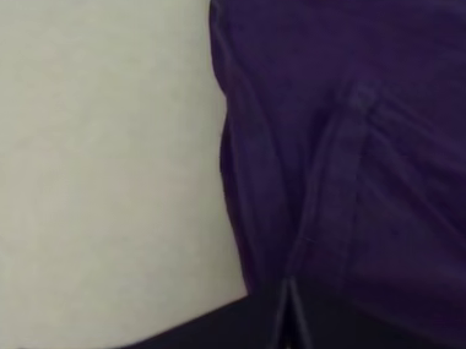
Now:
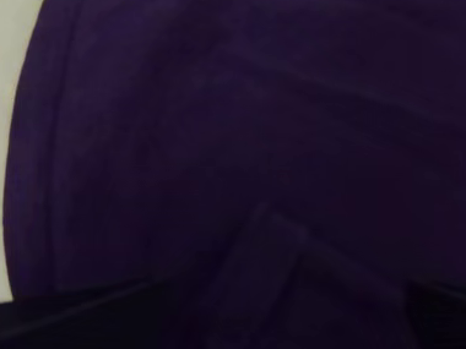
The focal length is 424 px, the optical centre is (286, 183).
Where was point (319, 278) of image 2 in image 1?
[361, 149]
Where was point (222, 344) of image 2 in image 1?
[308, 181]
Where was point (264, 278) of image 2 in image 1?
[331, 146]
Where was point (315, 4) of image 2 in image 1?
[352, 20]
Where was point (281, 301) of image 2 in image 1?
[341, 159]
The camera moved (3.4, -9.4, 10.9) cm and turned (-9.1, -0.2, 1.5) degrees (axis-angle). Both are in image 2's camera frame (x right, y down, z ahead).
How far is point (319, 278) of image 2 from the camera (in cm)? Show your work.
In image 1: (361, 149)
Lens distortion: small
With the camera's turn undone = (361, 149) rotated by (9.1, 0.2, -1.5) degrees = (363, 78)
Shift in y = 78 - 278 = -200 px
Pixels from centre = 78 - 183 = -105 px
Depth = (focal length × move down - pixels from centre × move ahead) / shift = (424 × (-9.4) - (-105) × 10.9) / (-200) = (-3985.6 - (-1144.5)) / (-200) = -2841.1 / (-200) = 14.2 cm
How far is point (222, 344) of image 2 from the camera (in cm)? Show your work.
In image 1: (308, 181)
Lens distortion: too large to triangulate
Depth by eye ≈ 13.2 cm
